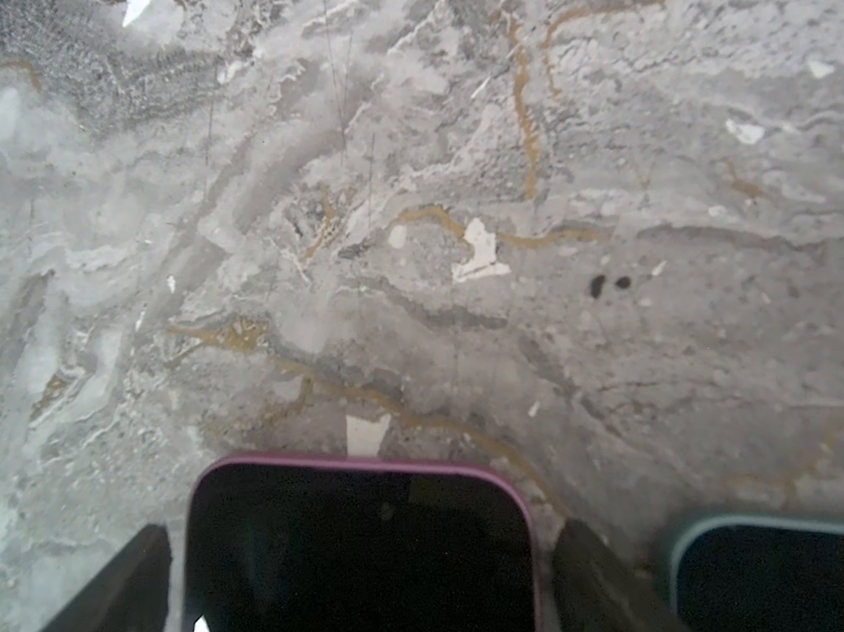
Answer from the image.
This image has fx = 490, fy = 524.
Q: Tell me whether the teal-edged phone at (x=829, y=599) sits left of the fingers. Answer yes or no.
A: No
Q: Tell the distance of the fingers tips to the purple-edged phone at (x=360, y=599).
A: 1 cm
